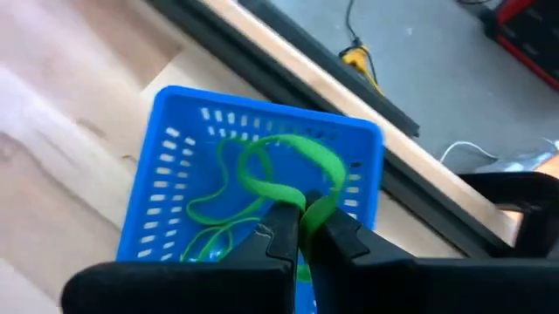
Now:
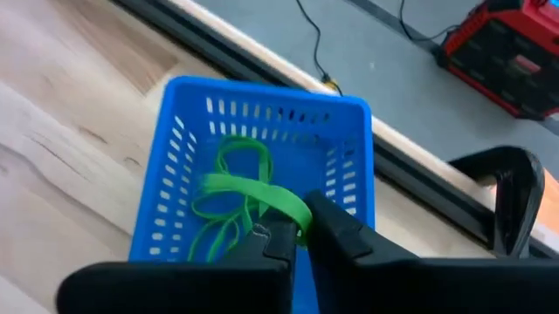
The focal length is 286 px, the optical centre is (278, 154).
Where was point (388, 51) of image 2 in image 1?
[430, 15]
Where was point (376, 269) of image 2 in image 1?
on the gripper
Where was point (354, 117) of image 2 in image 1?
[363, 139]
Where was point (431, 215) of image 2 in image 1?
[439, 239]
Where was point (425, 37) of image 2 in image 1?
[477, 0]
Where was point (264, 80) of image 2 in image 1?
[270, 78]
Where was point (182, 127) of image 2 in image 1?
[174, 135]
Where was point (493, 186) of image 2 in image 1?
[515, 213]
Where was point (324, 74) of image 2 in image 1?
[355, 38]
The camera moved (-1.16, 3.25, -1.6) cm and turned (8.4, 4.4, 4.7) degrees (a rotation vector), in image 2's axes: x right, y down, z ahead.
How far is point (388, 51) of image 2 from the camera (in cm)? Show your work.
Match in image 1: (430, 15)
Lens distortion: small
With the camera's turn undone = (430, 15) rotated by (-8.4, -4.4, -4.7) degrees = (386, 58)
Shift in y = 58 - 51 = 7 px, too small to triangulate
Depth by eye ~ 127.0 cm
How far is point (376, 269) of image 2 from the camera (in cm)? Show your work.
Match in image 1: it moves with the camera, so can't triangulate
Depth by eye ~ 5.2 cm
